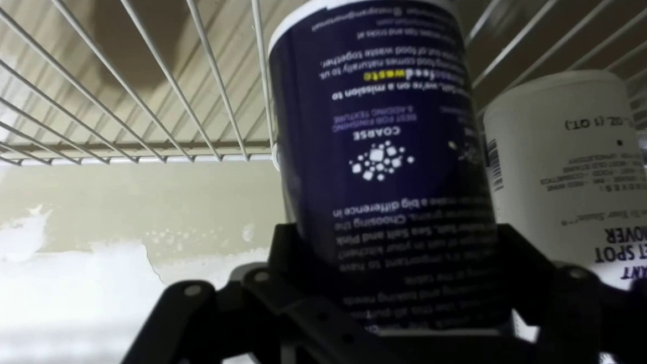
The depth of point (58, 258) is 378 mm.
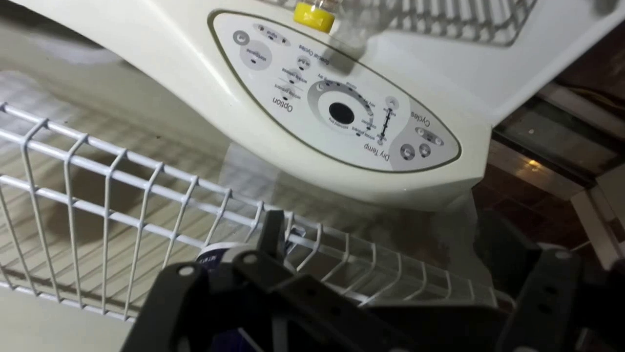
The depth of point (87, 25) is 412 mm.
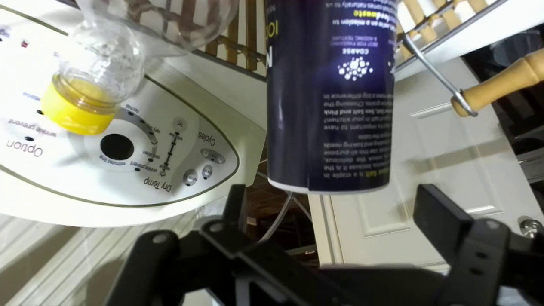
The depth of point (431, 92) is 1484 mm.
